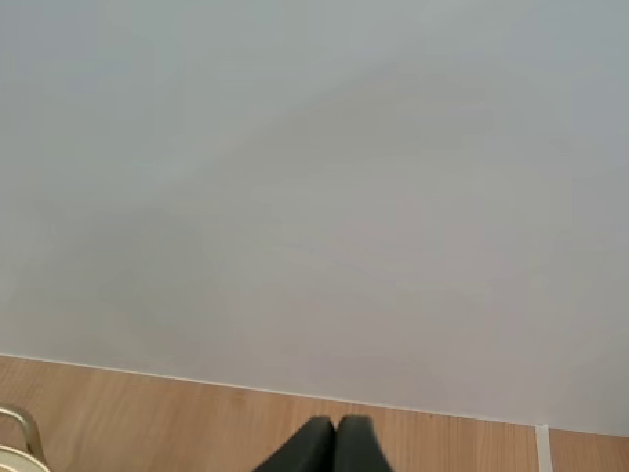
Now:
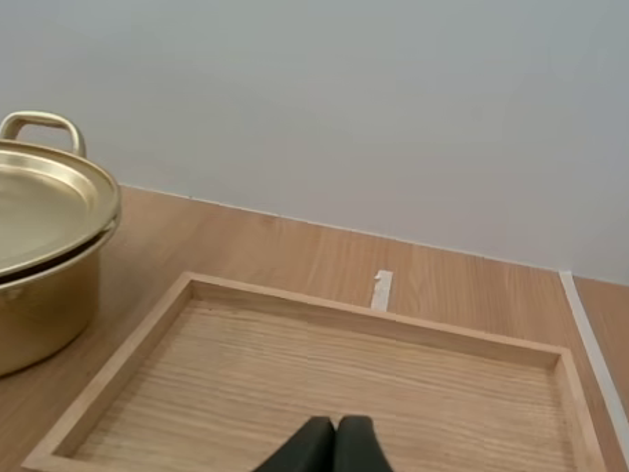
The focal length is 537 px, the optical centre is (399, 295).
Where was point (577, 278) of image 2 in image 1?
[553, 431]
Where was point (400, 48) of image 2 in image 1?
[347, 270]
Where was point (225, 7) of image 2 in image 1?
[156, 242]
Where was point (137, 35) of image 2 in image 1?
[73, 263]
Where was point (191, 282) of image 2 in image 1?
out of view
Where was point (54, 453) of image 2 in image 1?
out of view
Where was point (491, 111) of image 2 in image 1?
[451, 314]
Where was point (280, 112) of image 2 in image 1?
[233, 316]
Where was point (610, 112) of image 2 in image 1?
[579, 313]
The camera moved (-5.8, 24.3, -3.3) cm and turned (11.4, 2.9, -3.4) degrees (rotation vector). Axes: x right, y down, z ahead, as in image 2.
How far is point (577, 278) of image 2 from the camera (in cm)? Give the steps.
In image 1: (553, 431)
Lens distortion: small
With the camera's turn undone = (553, 431) rotated by (-11.4, -2.9, 3.4) degrees = (522, 559)
Shift in y = 559 − 278 = 281 px
Pixels from centre = 559 − 295 = 264 px
Depth = (focal length × move down − pixels from centre × move ahead) / shift = (537 × 24.3 − 264 × (-3.3)) / 281 = (13049.1 − (-871.2)) / 281 = 13920.3 / 281 = 49.5 cm
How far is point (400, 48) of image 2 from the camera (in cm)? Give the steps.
In image 1: (347, 270)
Lens distortion: small
With the camera's turn undone = (347, 270) rotated by (-11.4, -2.9, 3.4) degrees = (317, 374)
Shift in y = 374 − 48 = 326 px
Pixels from centre = 374 − 295 = 79 px
Depth = (focal length × move down − pixels from centre × move ahead) / shift = (537 × 24.3 − 79 × (-3.3)) / 326 = (13049.1 − (-260.7)) / 326 = 13309.8 / 326 = 40.8 cm
